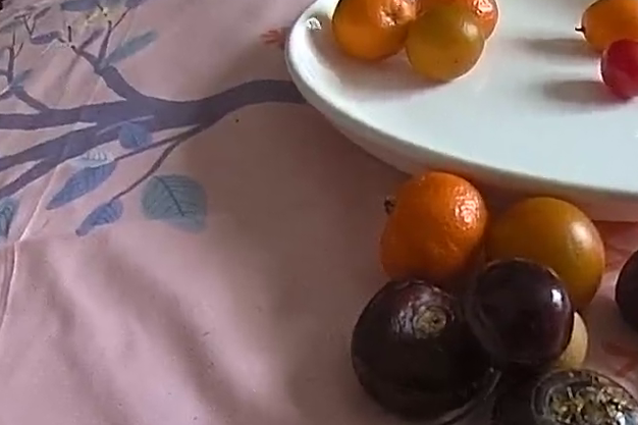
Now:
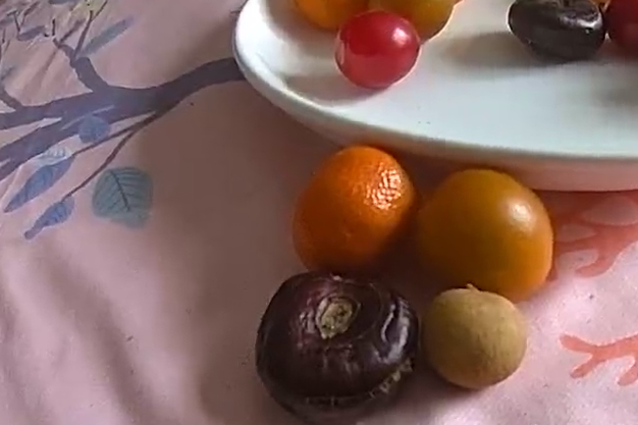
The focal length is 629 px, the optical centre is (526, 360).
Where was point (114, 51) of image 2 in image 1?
[142, 63]
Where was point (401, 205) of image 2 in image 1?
[479, 225]
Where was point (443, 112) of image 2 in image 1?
[482, 146]
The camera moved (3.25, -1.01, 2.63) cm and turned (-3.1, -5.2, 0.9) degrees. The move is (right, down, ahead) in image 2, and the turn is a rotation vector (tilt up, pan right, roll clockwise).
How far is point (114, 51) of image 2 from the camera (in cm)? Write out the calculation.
Same point in image 1: (142, 63)
Lens distortion: too large to triangulate
Depth by eye ≈ 25.8 cm
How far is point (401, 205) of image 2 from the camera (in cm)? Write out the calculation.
Same point in image 1: (479, 225)
Lens distortion: small
Corrected for the turn = (479, 225) rotated by (3.1, 5.2, -0.9) degrees = (534, 190)
Parallax in x = 534 - 401 = 133 px
Pixels from centre = 534 - 526 = 8 px
Depth = (focal length × move right - pixels from centre × move ahead) / parallax = (629 × 3.25 - 8 × 2.63) / 133 = (2044.25 - 21.04) / 133 = 2023.21 / 133 = 15.2 cm
